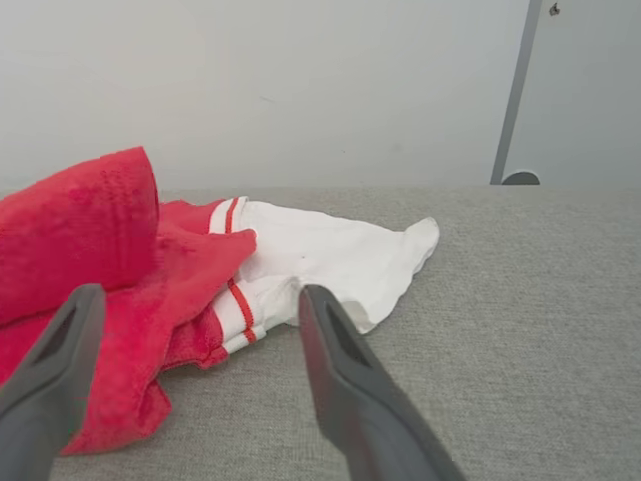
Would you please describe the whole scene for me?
Red and white fabric items lie in a loose heap on the left and middle of a grey textured surface, with a plain pale wall behind them. Two dark gripper fingers reach in from the bottom of the view. The right side of the surface is empty.
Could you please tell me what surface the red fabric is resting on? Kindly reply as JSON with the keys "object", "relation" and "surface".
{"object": "red fabric", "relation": "on", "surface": "grey textured surface"}
Depth of the point at (525, 43) from the viewer?
Approximately 535 millimeters
600 millimeters — is the pale wall at (56, 3) closer than that to the camera?
Yes
Kindly provide the distance between the point at (525, 43) and the pale wall at (56, 3).
Approximately 473 millimeters
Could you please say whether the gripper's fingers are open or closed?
Open, with a gap between them.
